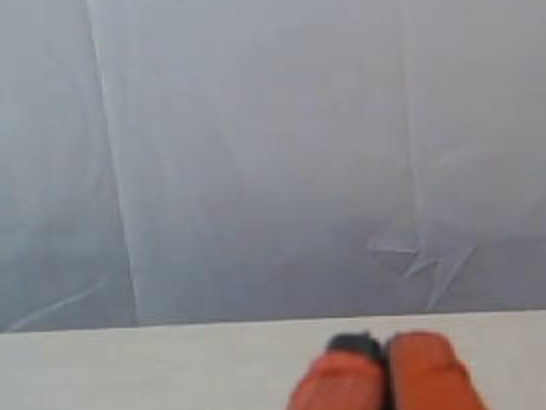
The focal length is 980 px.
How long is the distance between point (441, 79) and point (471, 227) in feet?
0.425

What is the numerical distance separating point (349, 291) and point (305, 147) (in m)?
0.134

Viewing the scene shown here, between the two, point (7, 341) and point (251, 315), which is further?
point (251, 315)

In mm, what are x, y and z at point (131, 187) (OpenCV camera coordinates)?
(-119, -16, 859)

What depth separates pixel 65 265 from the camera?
2.947 ft

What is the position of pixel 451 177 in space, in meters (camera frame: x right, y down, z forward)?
(0.146, -0.023, 0.802)

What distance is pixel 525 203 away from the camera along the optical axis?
0.799 m

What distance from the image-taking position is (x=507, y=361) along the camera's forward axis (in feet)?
2.134

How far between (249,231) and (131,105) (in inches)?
5.67

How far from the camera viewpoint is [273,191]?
835 mm

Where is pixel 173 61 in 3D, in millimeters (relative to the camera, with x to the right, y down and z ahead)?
(-81, -118, 813)

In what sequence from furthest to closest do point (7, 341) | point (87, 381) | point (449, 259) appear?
1. point (449, 259)
2. point (7, 341)
3. point (87, 381)

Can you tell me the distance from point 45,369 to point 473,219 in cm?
35.0

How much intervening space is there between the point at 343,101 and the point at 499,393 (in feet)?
0.938

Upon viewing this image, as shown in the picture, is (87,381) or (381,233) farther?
(381,233)

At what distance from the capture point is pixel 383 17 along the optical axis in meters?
0.766

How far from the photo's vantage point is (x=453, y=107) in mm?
781

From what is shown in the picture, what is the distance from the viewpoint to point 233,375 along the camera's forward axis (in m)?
0.673

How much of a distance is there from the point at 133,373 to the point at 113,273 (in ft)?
0.695

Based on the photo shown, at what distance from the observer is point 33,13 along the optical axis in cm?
82.1

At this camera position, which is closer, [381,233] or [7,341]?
[7,341]

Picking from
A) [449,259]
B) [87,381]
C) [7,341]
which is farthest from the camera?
[449,259]

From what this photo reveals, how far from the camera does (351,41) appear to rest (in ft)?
2.552
